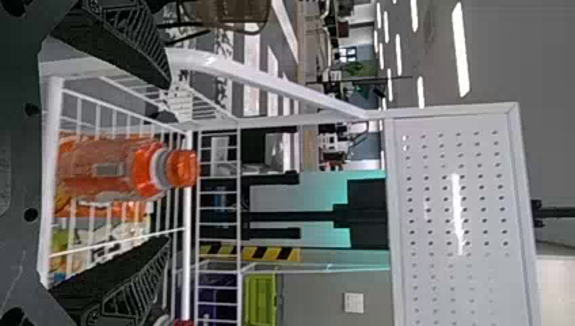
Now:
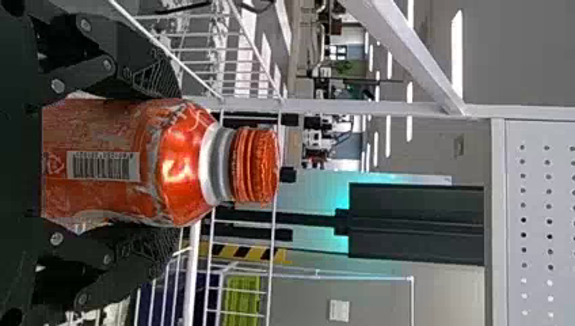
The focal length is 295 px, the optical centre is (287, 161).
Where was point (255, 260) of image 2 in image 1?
[271, 260]
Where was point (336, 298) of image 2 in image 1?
[351, 291]
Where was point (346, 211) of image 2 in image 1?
[344, 205]
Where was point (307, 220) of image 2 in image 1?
[310, 217]
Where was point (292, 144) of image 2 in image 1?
[307, 149]
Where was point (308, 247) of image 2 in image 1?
[319, 245]
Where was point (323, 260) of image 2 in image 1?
[335, 256]
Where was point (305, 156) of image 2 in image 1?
[323, 160]
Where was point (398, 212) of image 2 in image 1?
hidden
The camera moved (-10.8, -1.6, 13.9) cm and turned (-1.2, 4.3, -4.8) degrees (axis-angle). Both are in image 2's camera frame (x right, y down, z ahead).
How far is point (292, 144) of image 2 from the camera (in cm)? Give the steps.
In image 1: (307, 149)
Lens distortion: small
Without the rotation = (307, 149) rotated by (1.2, -4.3, 4.8) degrees = (286, 144)
Disparity in x = 286 - 292 = -6 px, too small to triangulate
Depth ≈ 691.7 cm
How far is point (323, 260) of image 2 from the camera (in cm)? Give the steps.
In image 1: (335, 256)
Lens distortion: small
Without the rotation = (335, 256) rotated by (1.2, -4.3, 4.8) degrees = (305, 251)
Disparity in x = 305 - 323 = -18 px
Pixels from centre = 305 - 287 = 18 px
Depth = (focal length * move right - pixels from centre * move ahead) / disparity = (295 * (-10.8) - 18 * 13.9) / (-18) = (-3186 - 250.2) / (-18) = -3436.2 / (-18) = 190.9 cm
